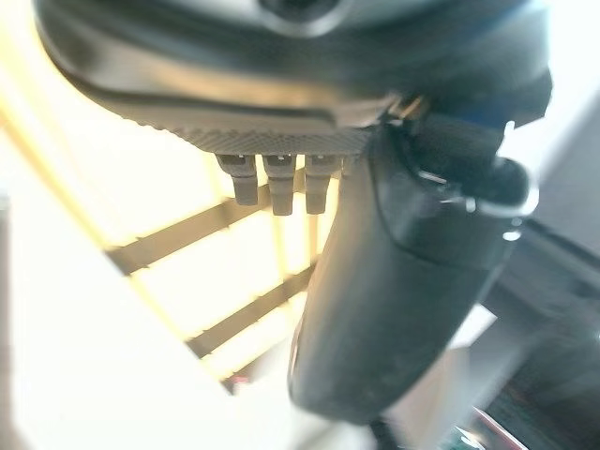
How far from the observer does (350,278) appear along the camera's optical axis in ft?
0.223

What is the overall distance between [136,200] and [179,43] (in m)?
0.689

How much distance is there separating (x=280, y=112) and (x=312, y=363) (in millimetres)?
71

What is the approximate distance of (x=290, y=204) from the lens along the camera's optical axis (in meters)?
0.144

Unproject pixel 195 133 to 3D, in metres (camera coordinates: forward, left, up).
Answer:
(0.066, 0.027, 0.024)

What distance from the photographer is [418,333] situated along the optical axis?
6.8 cm

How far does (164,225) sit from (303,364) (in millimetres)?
700

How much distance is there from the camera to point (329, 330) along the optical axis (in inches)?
3.09

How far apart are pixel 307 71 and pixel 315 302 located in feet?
0.190

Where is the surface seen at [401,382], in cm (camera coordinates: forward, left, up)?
(8.1, -2.6, -4.2)

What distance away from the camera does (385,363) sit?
7.7 cm

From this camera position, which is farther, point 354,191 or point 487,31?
point 354,191

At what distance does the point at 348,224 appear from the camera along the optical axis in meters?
0.066

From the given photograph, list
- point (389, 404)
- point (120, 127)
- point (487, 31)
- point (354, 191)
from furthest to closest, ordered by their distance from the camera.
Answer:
point (120, 127) → point (389, 404) → point (354, 191) → point (487, 31)

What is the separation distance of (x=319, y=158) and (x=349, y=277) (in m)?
0.057

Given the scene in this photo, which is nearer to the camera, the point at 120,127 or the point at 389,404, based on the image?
the point at 389,404

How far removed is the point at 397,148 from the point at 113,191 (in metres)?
0.687

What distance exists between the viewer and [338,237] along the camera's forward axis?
69 millimetres

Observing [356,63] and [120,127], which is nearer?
[356,63]

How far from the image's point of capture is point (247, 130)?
2.57 inches

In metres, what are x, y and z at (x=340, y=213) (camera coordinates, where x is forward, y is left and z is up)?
(0.068, -0.007, 0.005)

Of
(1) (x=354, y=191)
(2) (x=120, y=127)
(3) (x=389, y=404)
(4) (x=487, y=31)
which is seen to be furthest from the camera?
(2) (x=120, y=127)

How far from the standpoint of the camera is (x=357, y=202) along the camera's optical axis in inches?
2.46
